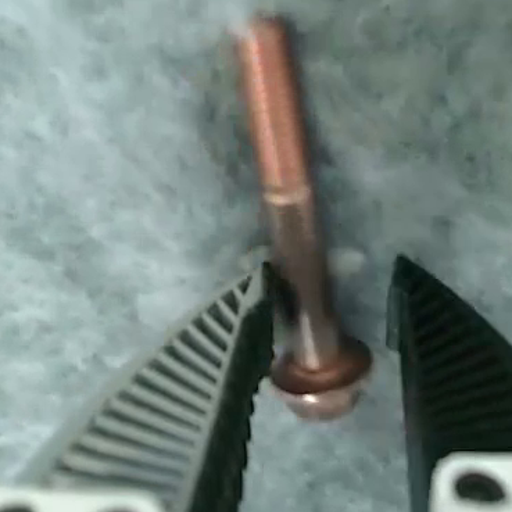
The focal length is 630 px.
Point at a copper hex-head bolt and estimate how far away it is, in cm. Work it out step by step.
Position in the image: (318, 375)
Endpoints: (286, 35), (326, 418)
Span in pixels = √((326 − 286)² + (418 − 35)²) = 385 px
Actual span ≈ 7.5 cm
Distance from the camera = focal length × actual span ÷ span in pixels = 630 × 7.5 ÷ 385 = 12.3 cm
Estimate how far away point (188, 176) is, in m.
0.12
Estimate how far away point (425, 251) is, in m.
0.13
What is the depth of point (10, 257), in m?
0.13
